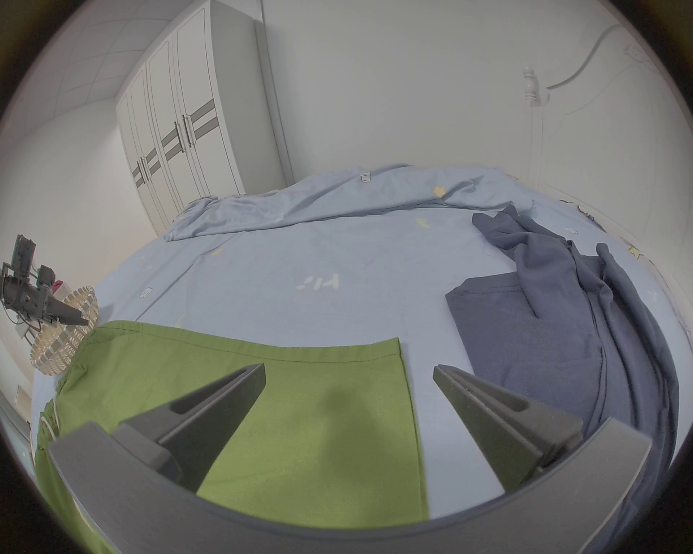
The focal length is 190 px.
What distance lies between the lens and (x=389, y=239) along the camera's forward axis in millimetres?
287

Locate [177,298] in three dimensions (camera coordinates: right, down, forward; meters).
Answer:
(-0.279, 0.033, 0.243)

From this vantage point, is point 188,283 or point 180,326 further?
point 188,283

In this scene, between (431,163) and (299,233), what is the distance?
1186 mm

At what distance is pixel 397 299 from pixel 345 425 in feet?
0.399

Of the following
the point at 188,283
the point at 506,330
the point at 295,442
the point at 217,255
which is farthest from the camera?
the point at 217,255

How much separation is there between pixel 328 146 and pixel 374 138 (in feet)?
1.101

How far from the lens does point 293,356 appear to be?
0.472 feet

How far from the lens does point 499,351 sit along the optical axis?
4.39 inches

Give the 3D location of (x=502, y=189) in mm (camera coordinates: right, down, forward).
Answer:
(369, -208, 335)

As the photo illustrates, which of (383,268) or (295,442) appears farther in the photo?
(383,268)

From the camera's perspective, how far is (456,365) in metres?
0.118

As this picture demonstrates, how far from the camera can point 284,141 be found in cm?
120.2

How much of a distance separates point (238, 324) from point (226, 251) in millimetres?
249

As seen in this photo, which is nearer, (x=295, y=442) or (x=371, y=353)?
(x=295, y=442)

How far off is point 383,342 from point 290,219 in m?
0.372

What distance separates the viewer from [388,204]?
1.289ft

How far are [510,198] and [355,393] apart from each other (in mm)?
488

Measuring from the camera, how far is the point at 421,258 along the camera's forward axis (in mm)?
235

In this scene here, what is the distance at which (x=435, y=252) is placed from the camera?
241 mm

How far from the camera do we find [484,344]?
0.394 feet

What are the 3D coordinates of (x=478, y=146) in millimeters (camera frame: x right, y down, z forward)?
(881, -872, 923)

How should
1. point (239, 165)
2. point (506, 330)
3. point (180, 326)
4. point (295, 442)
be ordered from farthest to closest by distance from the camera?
point (239, 165) → point (180, 326) → point (506, 330) → point (295, 442)
